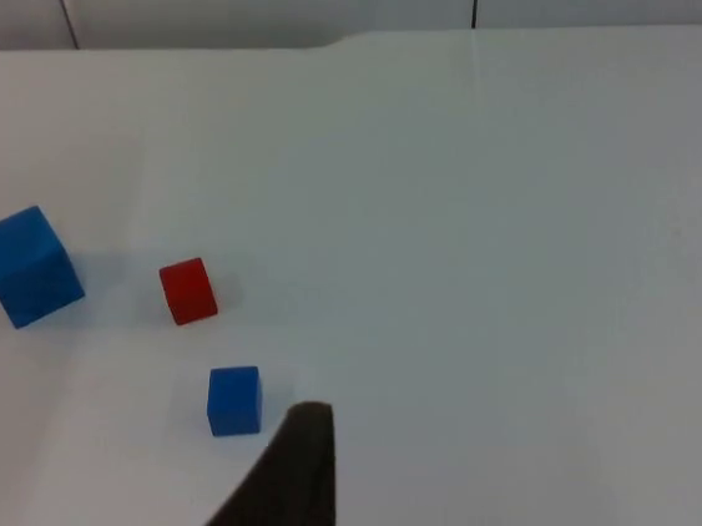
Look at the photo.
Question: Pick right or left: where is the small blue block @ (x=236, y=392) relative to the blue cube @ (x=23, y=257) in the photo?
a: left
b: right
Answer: b

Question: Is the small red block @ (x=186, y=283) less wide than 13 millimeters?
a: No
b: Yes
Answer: a

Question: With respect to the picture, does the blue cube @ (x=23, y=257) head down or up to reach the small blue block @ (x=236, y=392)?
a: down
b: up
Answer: a

